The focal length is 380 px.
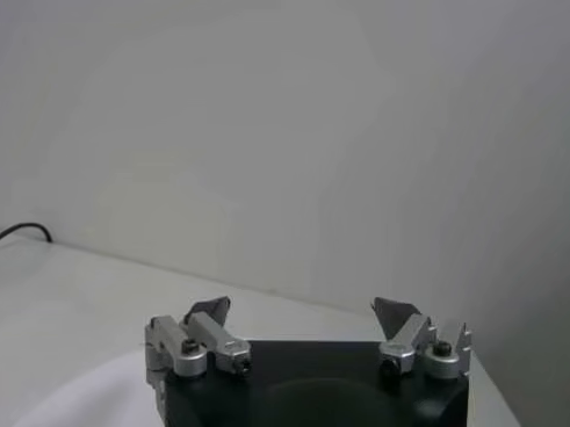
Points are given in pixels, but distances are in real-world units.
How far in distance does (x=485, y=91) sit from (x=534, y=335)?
32.7cm

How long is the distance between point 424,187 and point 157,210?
376mm

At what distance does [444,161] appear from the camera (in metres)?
0.48

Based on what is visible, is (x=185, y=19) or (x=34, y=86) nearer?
(x=185, y=19)

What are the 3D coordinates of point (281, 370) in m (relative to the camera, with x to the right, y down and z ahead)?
(-0.001, 0.061, 0.146)

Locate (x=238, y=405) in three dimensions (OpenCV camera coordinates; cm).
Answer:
(-1.5, 6.3, 12.4)

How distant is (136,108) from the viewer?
1.767 feet

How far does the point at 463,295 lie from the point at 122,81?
55.7 cm

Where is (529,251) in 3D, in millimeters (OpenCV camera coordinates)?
(313, 48, 482)

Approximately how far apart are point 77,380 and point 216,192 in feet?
1.00

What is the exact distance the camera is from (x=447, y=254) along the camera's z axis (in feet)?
1.64

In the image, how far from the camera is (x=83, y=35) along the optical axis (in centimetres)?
53.7

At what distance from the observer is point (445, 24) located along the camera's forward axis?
1.473ft

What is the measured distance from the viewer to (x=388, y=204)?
50.1cm

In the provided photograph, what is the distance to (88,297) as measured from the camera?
0.46 metres

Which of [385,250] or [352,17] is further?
[385,250]

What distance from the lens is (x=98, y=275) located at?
1.699ft

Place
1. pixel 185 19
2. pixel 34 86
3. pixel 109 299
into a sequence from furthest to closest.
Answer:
pixel 34 86 > pixel 185 19 > pixel 109 299

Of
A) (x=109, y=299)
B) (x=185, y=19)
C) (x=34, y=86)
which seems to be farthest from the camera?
(x=34, y=86)

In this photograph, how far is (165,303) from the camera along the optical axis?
0.48 m

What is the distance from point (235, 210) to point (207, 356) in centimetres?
40.3

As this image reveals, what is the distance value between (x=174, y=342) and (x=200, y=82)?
0.44 meters
